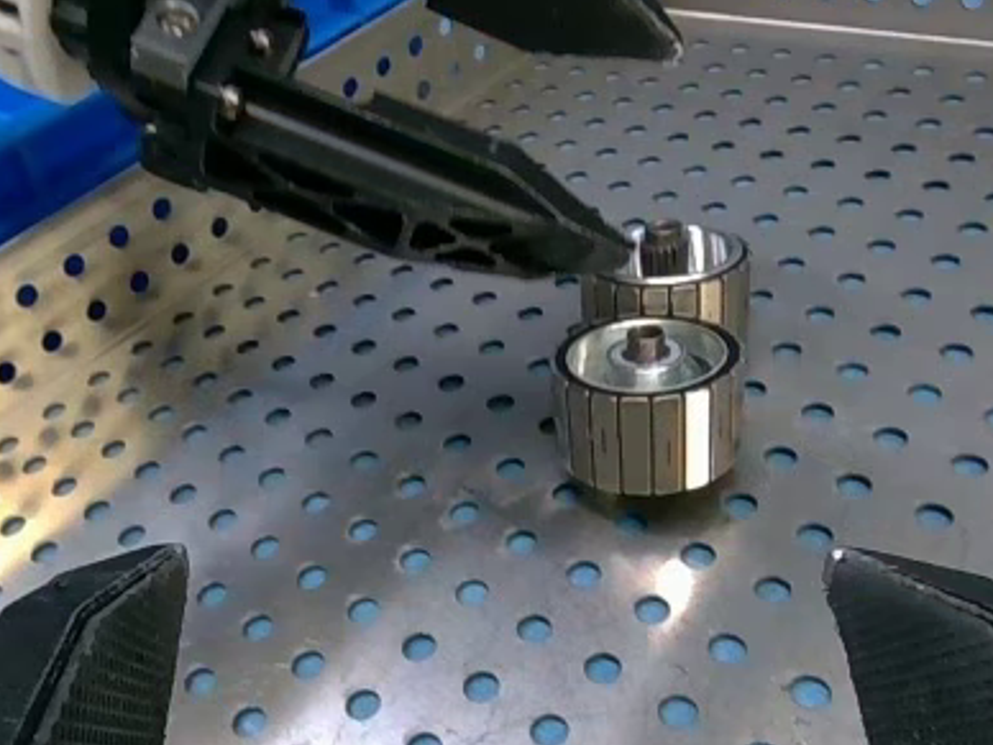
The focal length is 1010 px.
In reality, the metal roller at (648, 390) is 3 centimeters wide.
